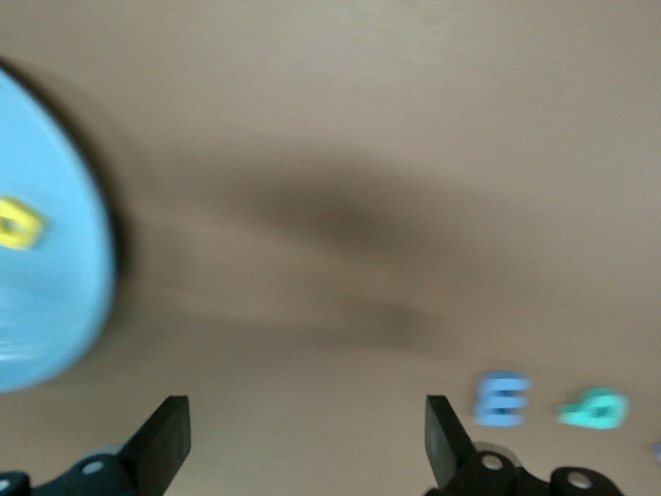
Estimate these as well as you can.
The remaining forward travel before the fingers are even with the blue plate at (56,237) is 5.8cm.
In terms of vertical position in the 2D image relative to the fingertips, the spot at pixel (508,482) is further down.
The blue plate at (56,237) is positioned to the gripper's left.
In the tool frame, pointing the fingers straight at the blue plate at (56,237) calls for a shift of 14.1cm to the left and 6.6cm up.
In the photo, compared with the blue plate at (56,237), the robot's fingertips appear lower.
